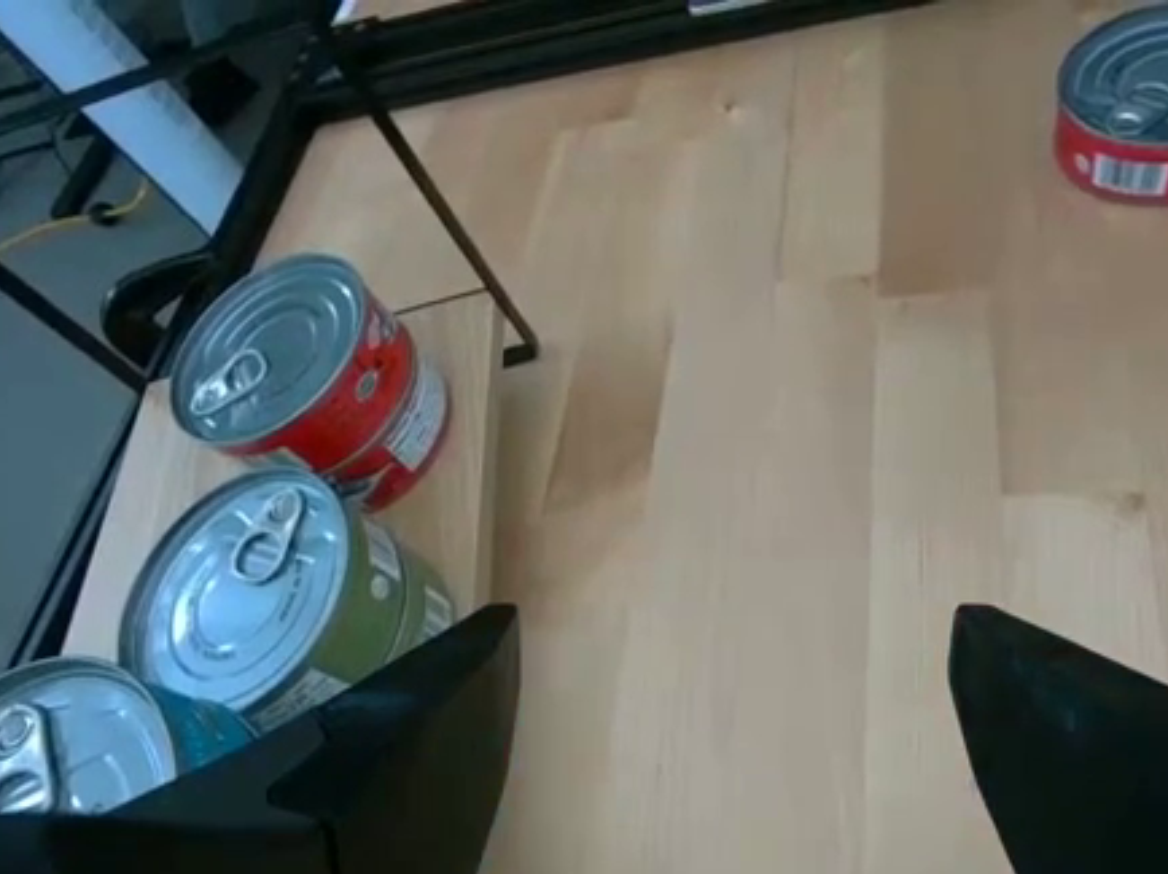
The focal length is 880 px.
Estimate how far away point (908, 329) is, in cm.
36.8
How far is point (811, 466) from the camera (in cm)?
34.9
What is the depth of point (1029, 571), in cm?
30.3
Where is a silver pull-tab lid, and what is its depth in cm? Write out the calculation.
Location: (262, 549)
Edge pixels: (243, 579), (301, 494)
Size in pixels = √((301 − 243)² + (579 − 494)²) = 103 px
Real size ≈ 3.1 cm
Depth = focal length × real size ÷ size in pixels = 880 × 3.1 ÷ 103 = 26.5 cm
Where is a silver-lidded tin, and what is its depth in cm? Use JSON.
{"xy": [65, 738], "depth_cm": 18.3}
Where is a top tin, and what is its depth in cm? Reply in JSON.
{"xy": [1153, 84], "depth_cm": 35.4}
